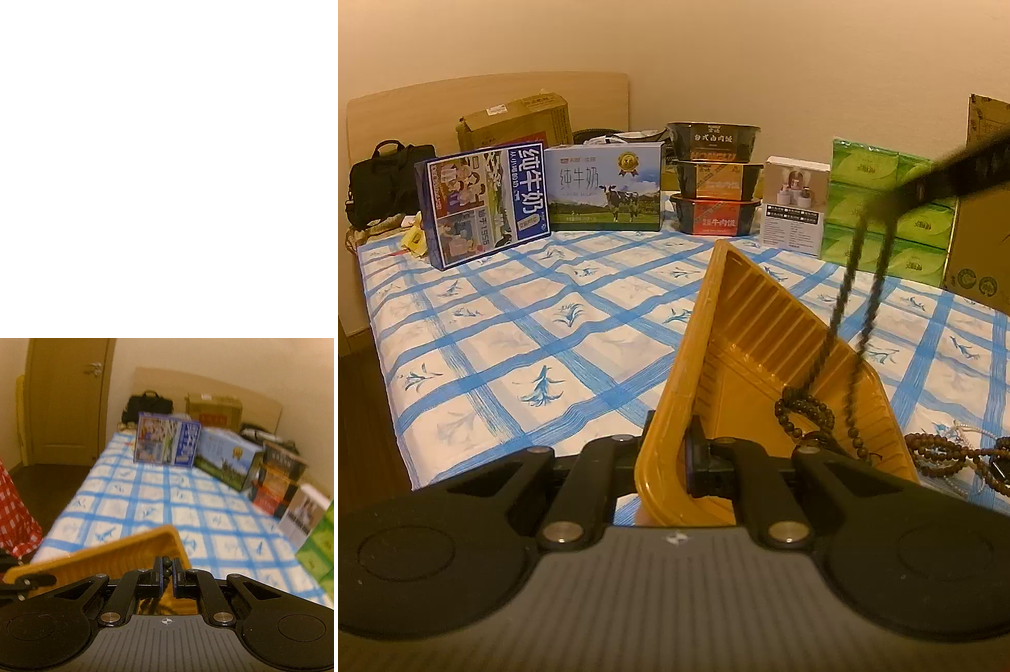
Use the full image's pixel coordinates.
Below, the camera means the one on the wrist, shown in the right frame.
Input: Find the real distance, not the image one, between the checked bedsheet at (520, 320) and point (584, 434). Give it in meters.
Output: 0.238
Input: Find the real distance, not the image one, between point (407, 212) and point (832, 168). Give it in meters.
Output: 1.281
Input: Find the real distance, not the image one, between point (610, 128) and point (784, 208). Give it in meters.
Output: 1.322
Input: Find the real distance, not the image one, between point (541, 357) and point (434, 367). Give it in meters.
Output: 0.137
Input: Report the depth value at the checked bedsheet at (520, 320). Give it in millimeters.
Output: 494
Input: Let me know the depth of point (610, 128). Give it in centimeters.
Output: 167.7
